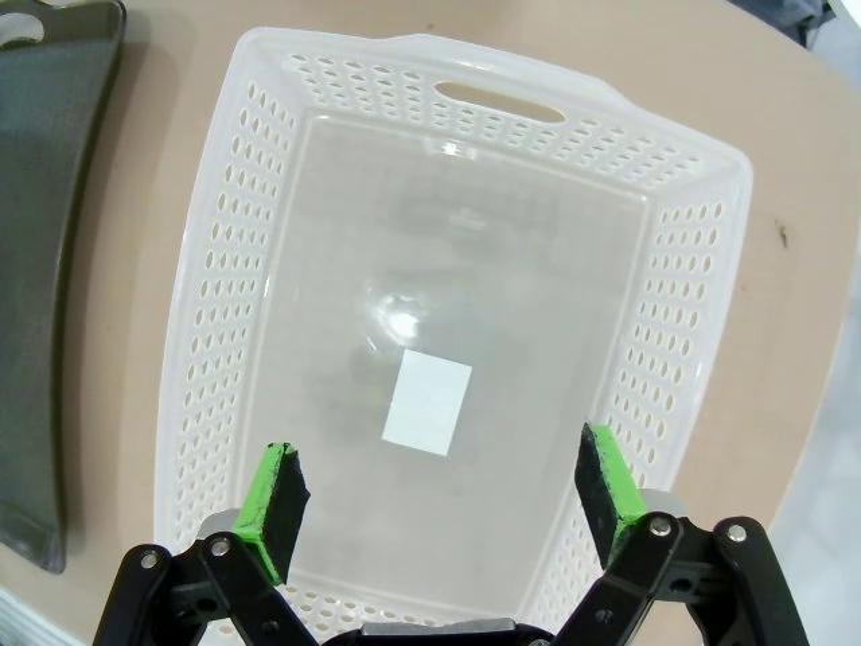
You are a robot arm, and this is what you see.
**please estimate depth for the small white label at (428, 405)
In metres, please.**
roughly 0.255 metres

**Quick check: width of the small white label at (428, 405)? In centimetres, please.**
roughly 3.6 centimetres

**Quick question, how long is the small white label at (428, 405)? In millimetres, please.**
roughly 51 millimetres

